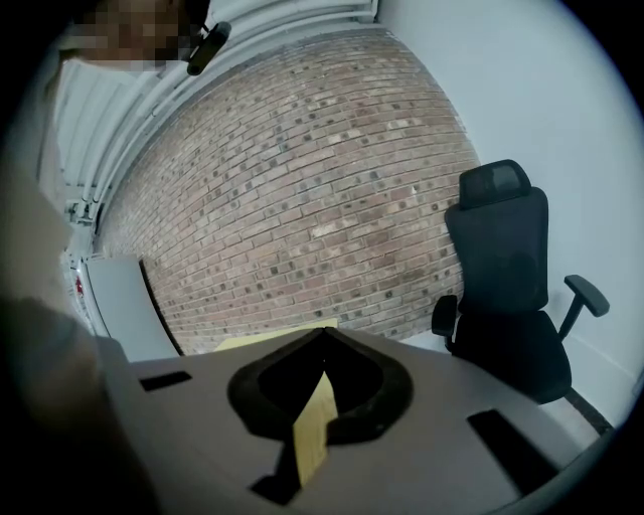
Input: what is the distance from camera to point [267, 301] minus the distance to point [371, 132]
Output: ~18.1 cm.
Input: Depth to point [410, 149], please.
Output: ~61.5 cm.
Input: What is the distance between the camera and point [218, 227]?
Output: ~76.6 cm.
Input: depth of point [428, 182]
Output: ~63.2 cm.
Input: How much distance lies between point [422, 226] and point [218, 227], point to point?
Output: ~109.2 cm.
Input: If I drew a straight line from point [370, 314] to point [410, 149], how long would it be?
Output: ~87.9 cm.
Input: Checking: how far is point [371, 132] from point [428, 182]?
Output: ~37.6 cm.
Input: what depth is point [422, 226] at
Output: ~66.8 cm.
